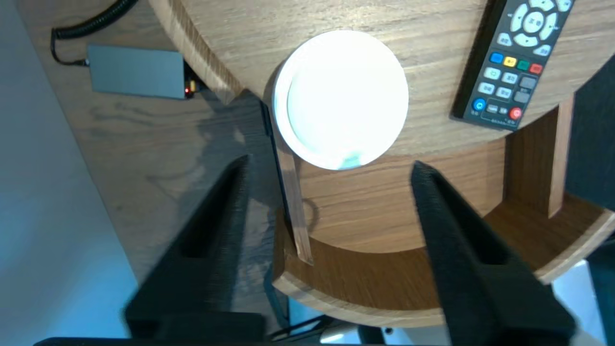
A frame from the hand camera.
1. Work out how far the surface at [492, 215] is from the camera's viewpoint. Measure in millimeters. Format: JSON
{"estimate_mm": 378}
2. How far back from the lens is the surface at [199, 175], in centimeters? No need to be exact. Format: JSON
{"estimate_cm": 89}
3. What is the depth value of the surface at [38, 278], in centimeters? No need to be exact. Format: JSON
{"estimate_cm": 66}
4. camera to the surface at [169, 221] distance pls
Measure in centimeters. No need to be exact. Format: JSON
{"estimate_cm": 93}
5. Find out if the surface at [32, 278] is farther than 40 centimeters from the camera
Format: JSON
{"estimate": true}
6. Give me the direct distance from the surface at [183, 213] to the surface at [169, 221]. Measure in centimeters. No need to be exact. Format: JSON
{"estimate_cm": 5}
